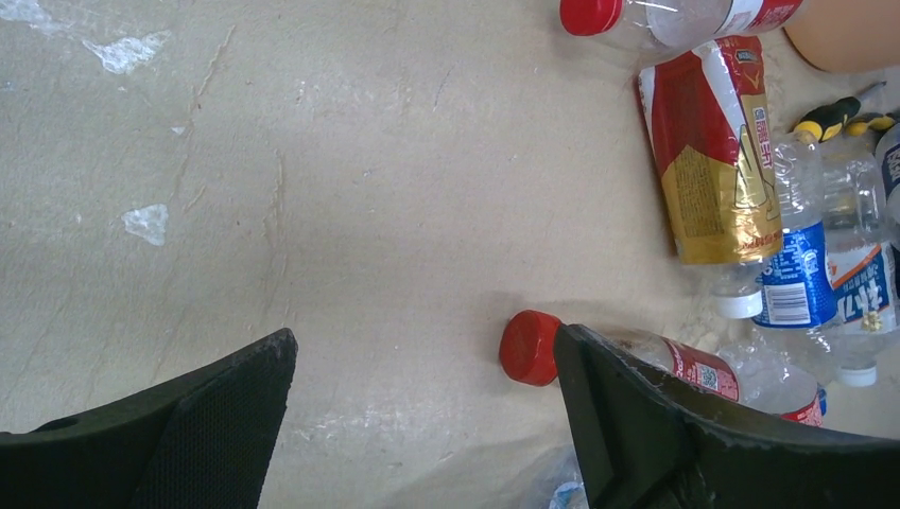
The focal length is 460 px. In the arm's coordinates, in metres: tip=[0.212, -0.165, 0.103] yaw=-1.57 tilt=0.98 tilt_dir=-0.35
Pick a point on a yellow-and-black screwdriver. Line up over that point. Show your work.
Yellow-and-black screwdriver: at (823, 122)
Going straight down, the gripper lands at: (354, 312)
Gap right in the picture ~ 0.399 m
Gap up in the picture ~ 0.156 m
Picture right, in the arm's axes = (cos(yaw), sin(yaw)) = (cos(-1.57), sin(-1.57)) = (0.001, -1.000)
Picture up, in the arm's axes = (-sin(yaw), cos(yaw)) = (1.000, 0.001)
Move = gap right * picture right + gap up * picture up = 0.399 * (0.001, -1.000) + 0.156 * (1.000, 0.001) = (0.156, -0.399) m
Goal = tip + move = (0.212, -0.165) + (0.156, -0.399) = (0.368, -0.564) m
Length of the move = sqrt(0.156**2 + (-0.399)**2) = 0.428 m
Lined up already (within 0.02 m)? 0.428 >= 0.02, so no
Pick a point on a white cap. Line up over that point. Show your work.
White cap: at (736, 308)
Going straight down, the gripper lands at: (354, 312)
Gap right in the picture ~ 0.251 m
Gap up in the picture ~ 0.000 m
Picture right, in the arm's axes = (cos(yaw), sin(yaw)) = (cos(-1.57), sin(-1.57)) = (0.001, -1.000)
Picture up, in the arm's axes = (-sin(yaw), cos(yaw)) = (1.000, 0.001)
Move = gap right * picture right + gap up * picture up = 0.251 * (0.001, -1.000) + 0.000 * (1.000, 0.001) = (0.000, -0.251) m
Goal = tip + move = (0.212, -0.165) + (0.000, -0.251) = (0.212, -0.416) m
Length of the move = sqrt(0.000**2 + (-0.251)**2) = 0.251 m
Lined up already (within 0.02 m)? 0.251 >= 0.02, so no
